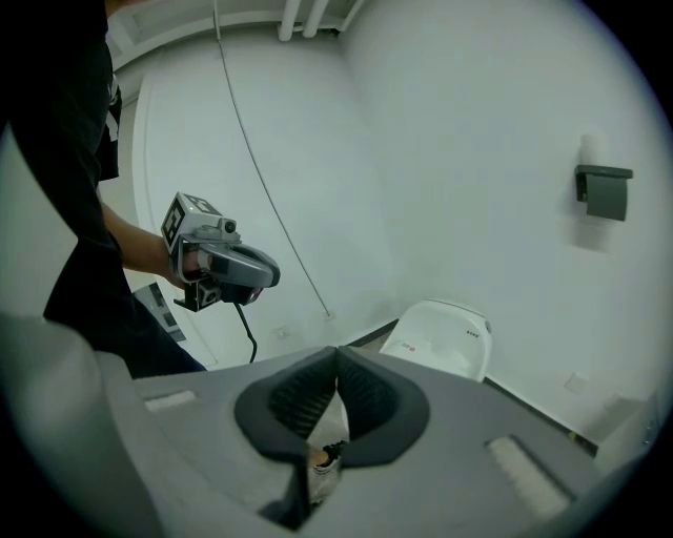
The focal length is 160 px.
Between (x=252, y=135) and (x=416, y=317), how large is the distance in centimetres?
135.1

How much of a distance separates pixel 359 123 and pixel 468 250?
3.690ft

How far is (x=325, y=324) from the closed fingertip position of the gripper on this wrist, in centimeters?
108.8

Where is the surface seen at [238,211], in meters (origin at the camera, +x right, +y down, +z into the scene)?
(-0.566, -0.325, 0.797)

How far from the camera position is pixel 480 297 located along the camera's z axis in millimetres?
639

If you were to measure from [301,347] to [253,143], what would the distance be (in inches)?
54.81

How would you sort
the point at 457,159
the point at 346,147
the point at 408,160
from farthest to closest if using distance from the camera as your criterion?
1. the point at 346,147
2. the point at 408,160
3. the point at 457,159

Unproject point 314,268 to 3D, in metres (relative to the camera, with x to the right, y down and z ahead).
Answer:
(-0.145, 0.001, 1.025)

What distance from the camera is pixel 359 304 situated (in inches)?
47.69

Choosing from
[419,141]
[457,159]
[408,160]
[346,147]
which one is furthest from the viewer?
[346,147]

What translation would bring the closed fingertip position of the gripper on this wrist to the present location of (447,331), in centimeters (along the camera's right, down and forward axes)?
(45.9, 20.6, 44.4)

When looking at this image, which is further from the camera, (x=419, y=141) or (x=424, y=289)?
(x=424, y=289)

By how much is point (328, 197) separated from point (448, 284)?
35.64 inches

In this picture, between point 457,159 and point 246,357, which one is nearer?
point 457,159

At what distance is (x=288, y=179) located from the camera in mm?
860

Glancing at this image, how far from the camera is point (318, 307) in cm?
108.3

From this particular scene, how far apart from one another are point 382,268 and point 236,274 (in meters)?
1.168

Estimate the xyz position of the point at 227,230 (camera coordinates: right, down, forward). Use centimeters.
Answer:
(-16.7, -5.8, 21.1)

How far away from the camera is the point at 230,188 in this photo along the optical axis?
75.5 cm

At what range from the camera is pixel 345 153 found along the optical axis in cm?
94.2

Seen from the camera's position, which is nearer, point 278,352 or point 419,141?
point 419,141

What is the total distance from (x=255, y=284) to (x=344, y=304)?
1039mm

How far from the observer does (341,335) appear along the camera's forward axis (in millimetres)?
1204

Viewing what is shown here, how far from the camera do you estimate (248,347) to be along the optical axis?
93.8 centimetres

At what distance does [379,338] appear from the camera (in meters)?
1.329

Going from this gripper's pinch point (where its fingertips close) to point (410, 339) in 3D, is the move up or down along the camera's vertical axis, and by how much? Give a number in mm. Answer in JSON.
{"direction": "down", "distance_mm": 278}

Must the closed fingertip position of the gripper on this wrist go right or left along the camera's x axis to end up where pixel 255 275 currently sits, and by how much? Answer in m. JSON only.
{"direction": "left", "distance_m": 0.081}
